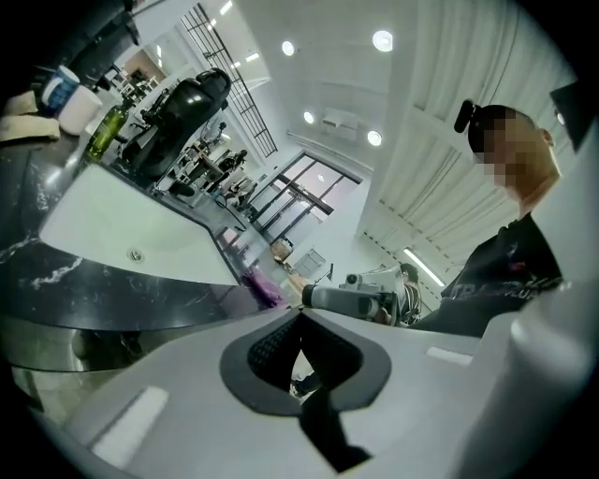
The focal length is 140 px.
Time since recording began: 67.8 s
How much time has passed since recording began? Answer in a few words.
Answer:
67.8 seconds
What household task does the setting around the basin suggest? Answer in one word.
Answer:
Cleaning
I'm wondering how far the cloth seen at (x=262, y=284) is from the point at (x=357, y=165). Measure in cm. Answer in JSON.
Answer:
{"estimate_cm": 557}
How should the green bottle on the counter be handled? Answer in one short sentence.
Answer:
Grip it gently around the body and keep it upright.
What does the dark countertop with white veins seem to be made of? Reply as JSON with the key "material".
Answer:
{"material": "marble-like stone"}
